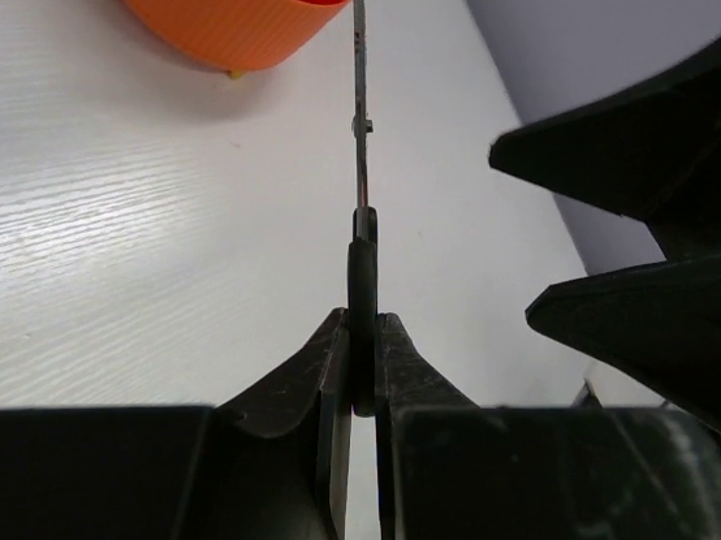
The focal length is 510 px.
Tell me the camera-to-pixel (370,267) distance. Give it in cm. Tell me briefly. In this image, the depth of pixel (370,267) is roughly 12.8 cm.
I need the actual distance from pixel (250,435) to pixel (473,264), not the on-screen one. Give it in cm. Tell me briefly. Taking depth into account, pixel (250,435) and pixel (473,264) are 46.4 cm apart.
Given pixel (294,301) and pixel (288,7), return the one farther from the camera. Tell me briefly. Seen from the camera, of pixel (294,301) and pixel (288,7) the further one is pixel (294,301).
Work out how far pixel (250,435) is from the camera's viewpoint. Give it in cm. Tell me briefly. Pixel (250,435) sits 4.2 cm from the camera.
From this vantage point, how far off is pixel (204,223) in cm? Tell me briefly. The camera sees pixel (204,223) at a depth of 31.1 cm.
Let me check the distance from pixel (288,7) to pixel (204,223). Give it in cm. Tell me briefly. A string stretched from pixel (288,7) to pixel (204,223) would measure 13.3 cm.
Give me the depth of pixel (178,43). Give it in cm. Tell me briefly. Looking through the camera, pixel (178,43) is about 30.8 cm away.
